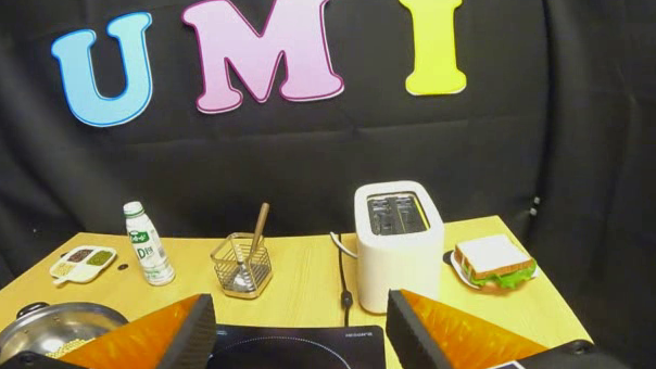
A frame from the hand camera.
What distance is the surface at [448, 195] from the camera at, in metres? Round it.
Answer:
Somewhere near 0.97 metres.
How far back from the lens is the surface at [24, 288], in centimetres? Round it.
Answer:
Somewhere near 58 centimetres.
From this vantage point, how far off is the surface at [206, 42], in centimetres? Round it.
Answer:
I'd say 78 centimetres.
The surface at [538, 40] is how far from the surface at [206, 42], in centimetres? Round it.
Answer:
Best guess: 95 centimetres.
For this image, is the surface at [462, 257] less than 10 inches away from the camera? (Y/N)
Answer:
N
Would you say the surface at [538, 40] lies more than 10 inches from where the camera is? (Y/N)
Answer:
Y
